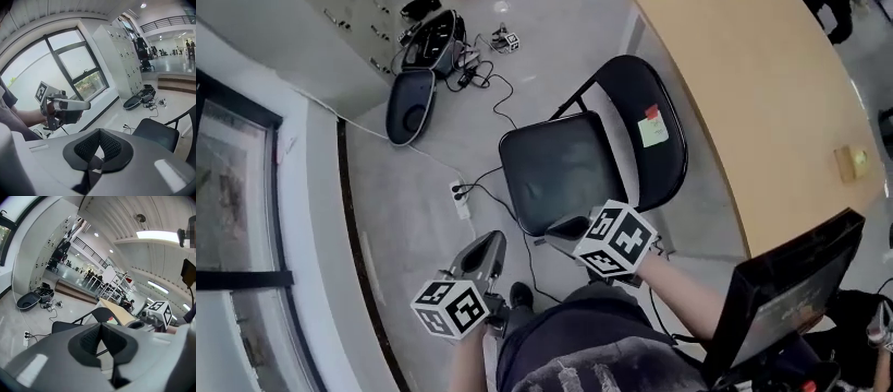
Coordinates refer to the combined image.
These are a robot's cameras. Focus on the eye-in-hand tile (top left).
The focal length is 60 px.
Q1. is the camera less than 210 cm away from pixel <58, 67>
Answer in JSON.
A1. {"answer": true}

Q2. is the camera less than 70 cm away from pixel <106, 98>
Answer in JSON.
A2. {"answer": false}

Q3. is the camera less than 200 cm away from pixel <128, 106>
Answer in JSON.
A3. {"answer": true}

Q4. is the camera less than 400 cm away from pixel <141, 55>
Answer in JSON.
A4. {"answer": true}

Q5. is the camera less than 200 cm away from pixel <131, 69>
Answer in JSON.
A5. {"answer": true}

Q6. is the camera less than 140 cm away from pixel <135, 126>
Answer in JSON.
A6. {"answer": true}

